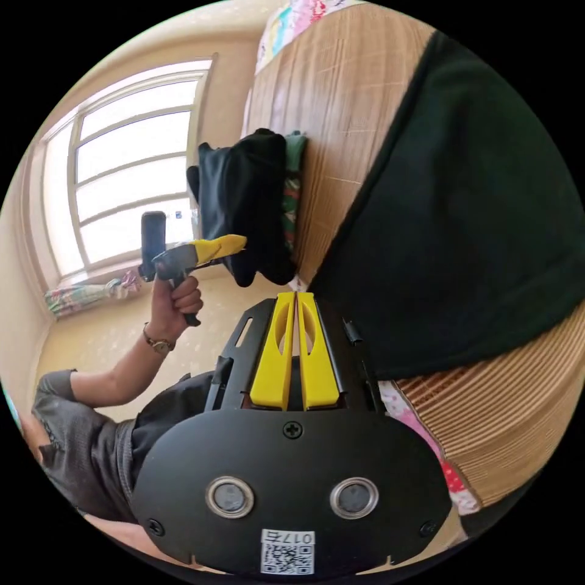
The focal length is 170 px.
### Pick the farther one: the spot at x=339, y=301 or the spot at x=314, y=376.
spot at x=339, y=301

### Pick the farther one: the spot at x=197, y=436 or the spot at x=264, y=380.
spot at x=264, y=380

### Pick the farther one: the spot at x=312, y=286 or the spot at x=310, y=375.
spot at x=312, y=286

